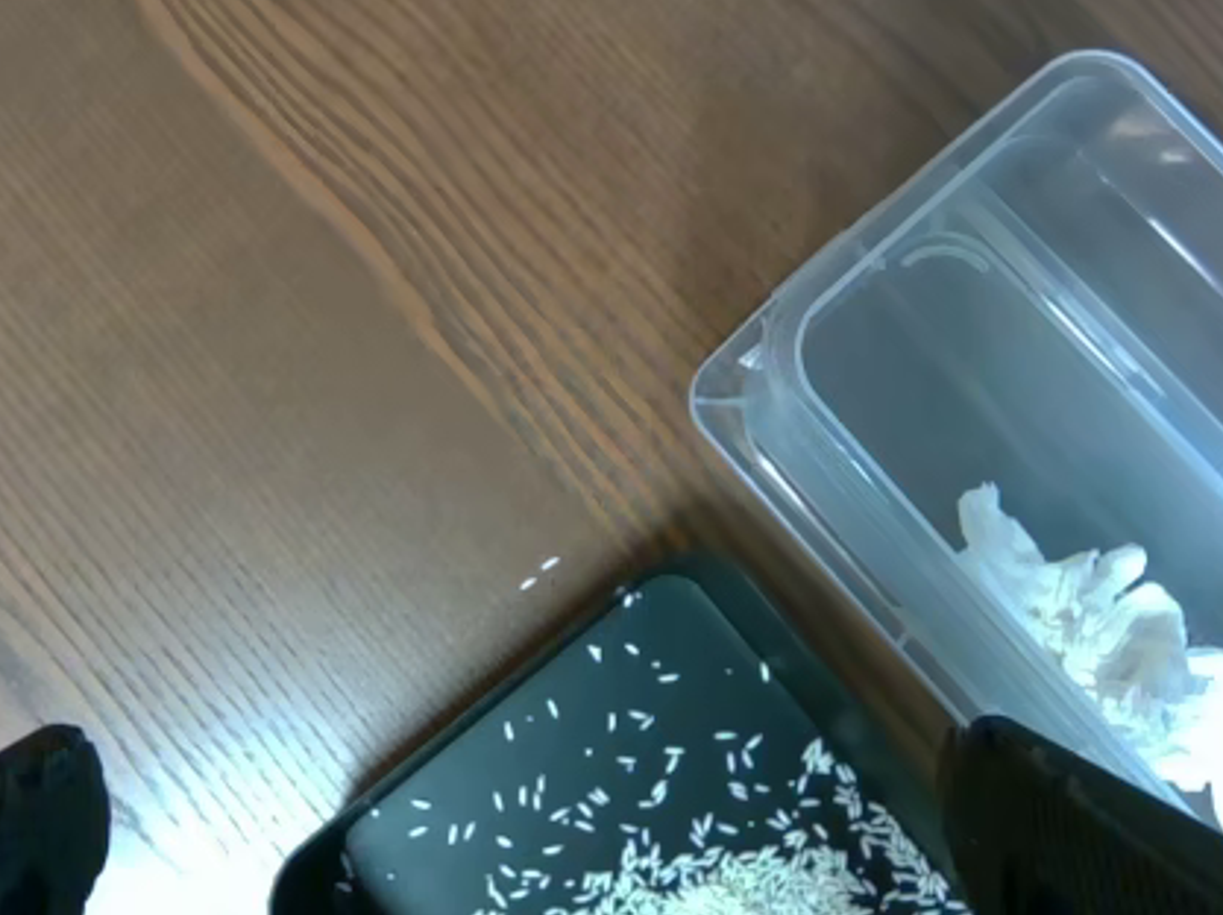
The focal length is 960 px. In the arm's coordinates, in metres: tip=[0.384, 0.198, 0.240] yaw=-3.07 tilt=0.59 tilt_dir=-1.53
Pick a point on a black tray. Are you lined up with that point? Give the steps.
Black tray: pixel (681, 655)
Where the gripper would land: (497, 618)
Gap right in the image ~ 0.065 m
Gap up in the image ~ -0.012 m
Image right, in the arm's axes = (cos(yaw), sin(yaw)) = (cos(-3.07), sin(-3.07)) = (-0.997, -0.072)
Image up, in the arm's axes = (-sin(yaw), cos(yaw)) = (0.072, -0.997)
Move = gap right * image right + gap up * image up = 0.065 * (-0.997, -0.072) + (-0.012) * (0.072, -0.997) = (-0.066, 0.007) m
Goal = tip + move = (0.384, 0.198) + (-0.066, 0.007) = (0.318, 0.205) m
Length of the move = sqrt((-0.066)**2 + 0.007**2) = 0.066 m
Lined up (within 0.02 m)? 0.066 >= 0.02, so no
